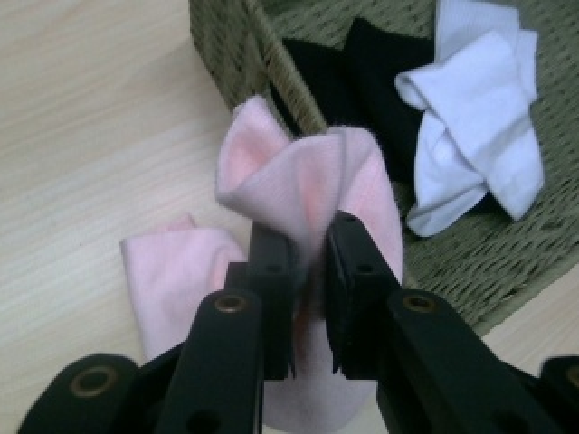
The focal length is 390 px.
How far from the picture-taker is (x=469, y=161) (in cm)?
30.1

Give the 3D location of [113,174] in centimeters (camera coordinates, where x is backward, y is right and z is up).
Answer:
(-26.8, -12.4, 3.0)

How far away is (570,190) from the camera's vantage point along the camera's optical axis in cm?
31.8

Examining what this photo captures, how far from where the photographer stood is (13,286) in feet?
0.802

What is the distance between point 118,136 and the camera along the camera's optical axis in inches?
10.73

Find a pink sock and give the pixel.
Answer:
(299,170)

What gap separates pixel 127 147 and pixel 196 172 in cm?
5.1

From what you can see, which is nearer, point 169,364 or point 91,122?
point 169,364

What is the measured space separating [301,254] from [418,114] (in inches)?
9.68

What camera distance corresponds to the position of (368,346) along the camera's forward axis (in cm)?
8.1

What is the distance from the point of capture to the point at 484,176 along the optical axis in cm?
30.5

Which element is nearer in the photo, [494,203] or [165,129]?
[165,129]

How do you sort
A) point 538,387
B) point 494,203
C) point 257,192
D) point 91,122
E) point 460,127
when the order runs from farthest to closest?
point 494,203 → point 460,127 → point 91,122 → point 257,192 → point 538,387

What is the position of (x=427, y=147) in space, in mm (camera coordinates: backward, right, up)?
(-292, 100, 51)

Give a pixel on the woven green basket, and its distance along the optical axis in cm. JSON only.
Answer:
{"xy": [245, 55], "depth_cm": 21.8}

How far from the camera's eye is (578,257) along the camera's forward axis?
21.1 centimetres

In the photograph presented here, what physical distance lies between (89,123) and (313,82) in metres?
0.165

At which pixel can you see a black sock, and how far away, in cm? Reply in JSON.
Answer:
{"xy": [351, 69], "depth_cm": 28.8}

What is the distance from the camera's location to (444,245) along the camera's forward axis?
0.320 metres

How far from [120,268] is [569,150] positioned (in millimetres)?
391
